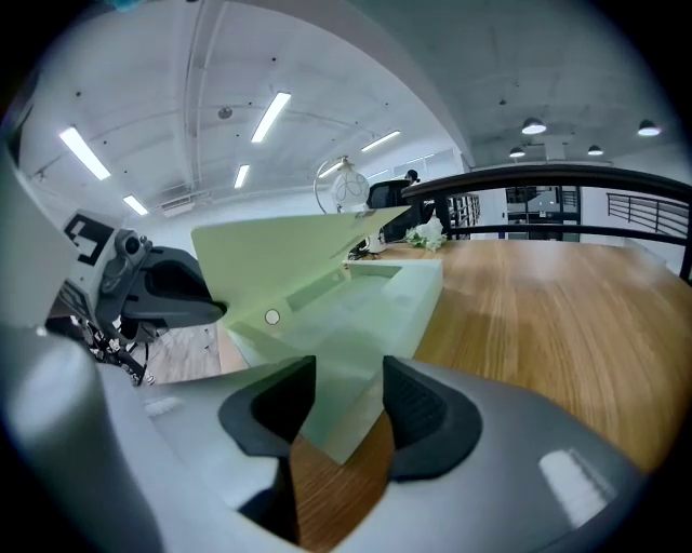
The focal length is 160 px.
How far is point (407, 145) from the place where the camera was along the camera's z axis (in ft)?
12.835

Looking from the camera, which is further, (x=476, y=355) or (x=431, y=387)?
(x=476, y=355)

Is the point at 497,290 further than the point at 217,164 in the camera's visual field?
No

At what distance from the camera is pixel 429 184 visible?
0.640 m

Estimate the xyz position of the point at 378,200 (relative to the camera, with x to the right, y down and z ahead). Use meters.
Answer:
(0.191, -0.438, 0.879)

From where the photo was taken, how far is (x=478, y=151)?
3.446 metres

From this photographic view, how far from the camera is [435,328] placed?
208 millimetres

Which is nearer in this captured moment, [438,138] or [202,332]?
[202,332]

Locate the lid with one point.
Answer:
(292, 254)

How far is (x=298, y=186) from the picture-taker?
17.897 ft

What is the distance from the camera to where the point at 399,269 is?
305mm

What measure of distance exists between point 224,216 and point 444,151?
6699mm

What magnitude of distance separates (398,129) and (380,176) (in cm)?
160.2

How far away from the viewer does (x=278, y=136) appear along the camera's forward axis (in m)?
3.179

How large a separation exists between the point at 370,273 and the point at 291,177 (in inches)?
250.36

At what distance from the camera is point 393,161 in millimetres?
4423

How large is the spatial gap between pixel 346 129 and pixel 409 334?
18.166 ft

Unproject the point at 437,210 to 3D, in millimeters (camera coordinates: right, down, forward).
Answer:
(429, -311, 676)
